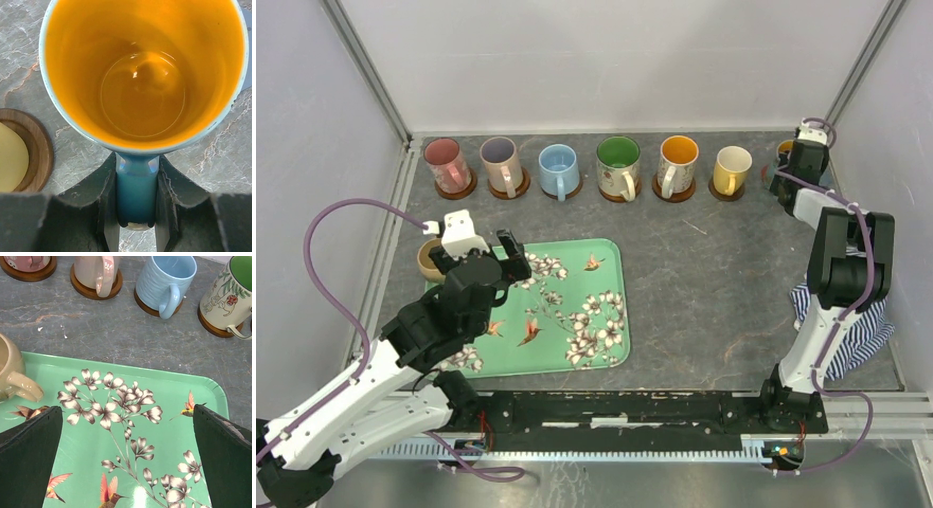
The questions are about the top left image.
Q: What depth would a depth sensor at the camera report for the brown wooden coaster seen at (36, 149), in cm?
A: The brown wooden coaster seen at (36, 149) sits about 20.4 cm away.
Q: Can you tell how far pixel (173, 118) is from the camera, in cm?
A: Approximately 13.7 cm.
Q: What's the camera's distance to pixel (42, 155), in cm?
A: About 20.2 cm.
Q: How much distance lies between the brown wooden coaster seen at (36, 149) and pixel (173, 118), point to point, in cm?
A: Just about 12.9 cm.
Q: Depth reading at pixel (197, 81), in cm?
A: Estimated at 11.9 cm.
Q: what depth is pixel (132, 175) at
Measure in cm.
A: It's 9.7 cm away.
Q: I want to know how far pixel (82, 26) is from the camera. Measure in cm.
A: About 10.3 cm from the camera.
